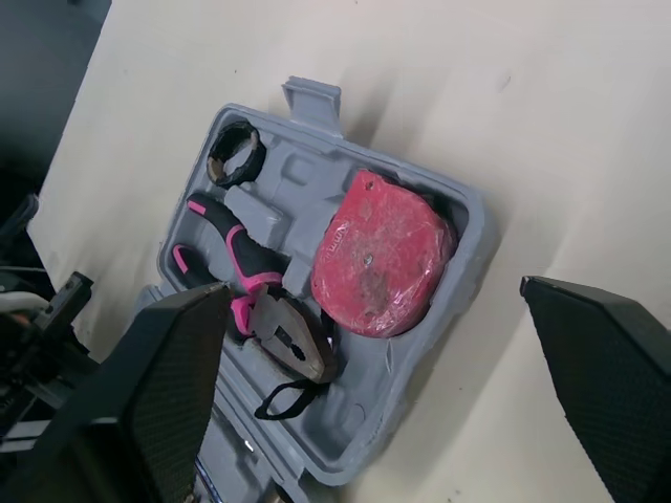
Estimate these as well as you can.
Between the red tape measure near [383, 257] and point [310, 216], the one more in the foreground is the red tape measure near [383, 257].
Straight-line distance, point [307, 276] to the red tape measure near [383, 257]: two inches.
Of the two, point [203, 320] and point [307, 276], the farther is point [307, 276].
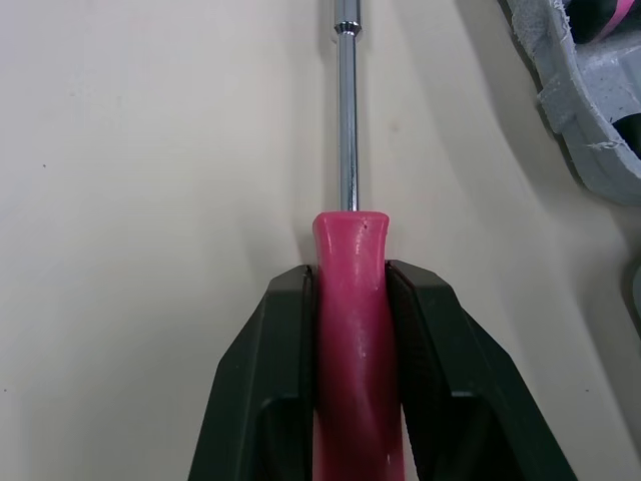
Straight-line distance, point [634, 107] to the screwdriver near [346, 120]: three inches.
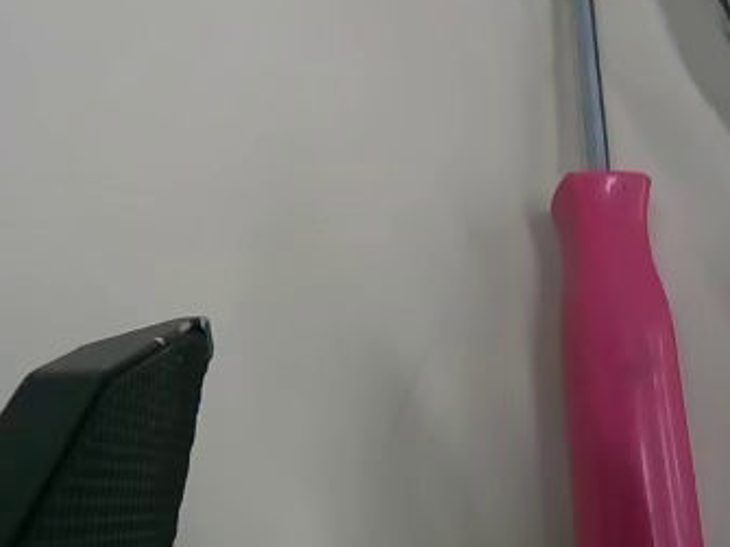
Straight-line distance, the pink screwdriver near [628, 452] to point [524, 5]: four inches.
